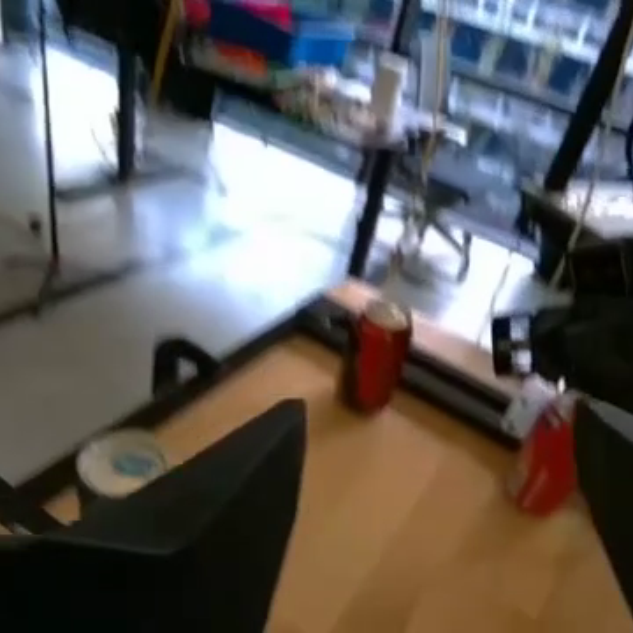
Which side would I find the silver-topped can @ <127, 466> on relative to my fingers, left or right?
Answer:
left
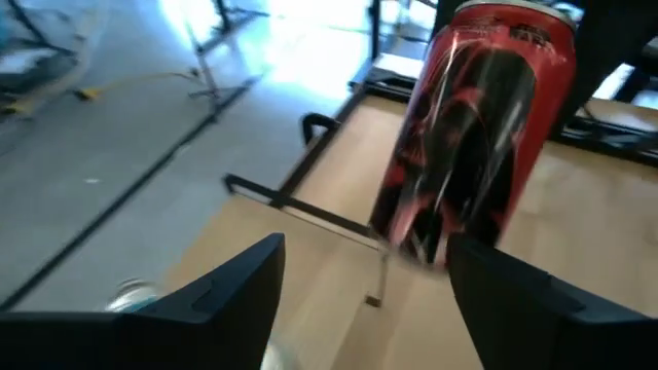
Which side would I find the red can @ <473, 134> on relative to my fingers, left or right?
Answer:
right
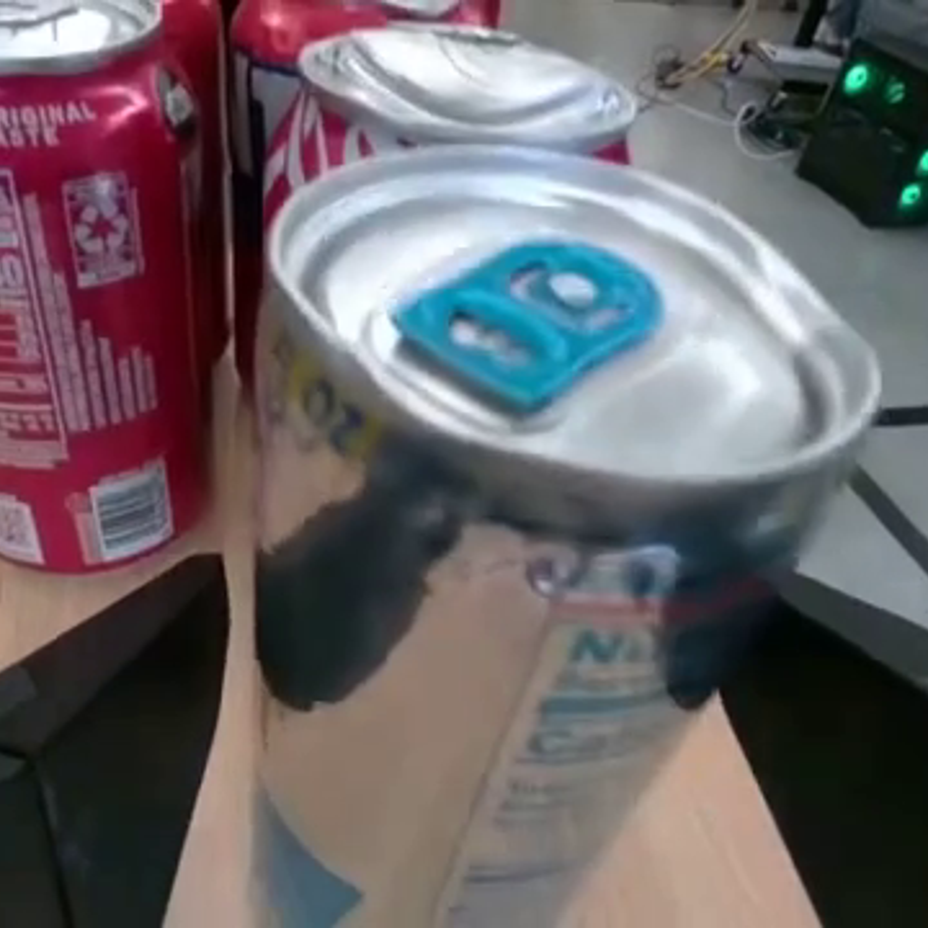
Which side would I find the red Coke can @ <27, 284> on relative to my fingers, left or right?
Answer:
left
